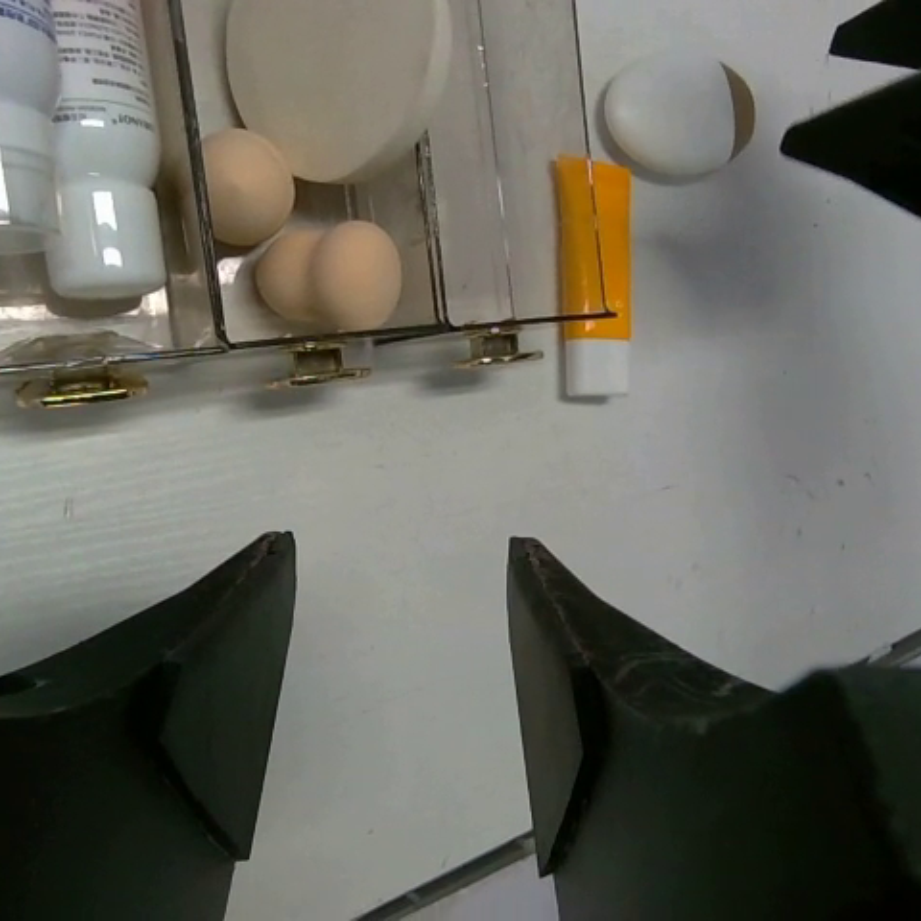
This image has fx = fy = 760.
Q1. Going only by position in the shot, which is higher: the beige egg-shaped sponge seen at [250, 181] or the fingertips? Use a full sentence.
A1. In the shot, the beige egg-shaped sponge seen at [250, 181] appears higher than the fingertips.

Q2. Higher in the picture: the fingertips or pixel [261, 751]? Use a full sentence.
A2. The fingertips are higher in the picture.

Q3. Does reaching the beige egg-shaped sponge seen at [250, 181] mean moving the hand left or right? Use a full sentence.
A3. Horizontally, the beige egg-shaped sponge seen at [250, 181] is offset from the gripper to the left.

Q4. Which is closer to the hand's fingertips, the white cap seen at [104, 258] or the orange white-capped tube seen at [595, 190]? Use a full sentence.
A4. Between the white cap seen at [104, 258] and the orange white-capped tube, my fingertips are closest to the white cap.

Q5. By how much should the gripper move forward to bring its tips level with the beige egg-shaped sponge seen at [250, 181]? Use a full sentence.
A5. The forward distance from the fingertips along the tool axis to the beige egg-shaped sponge seen at [250, 181] is 141 mm.

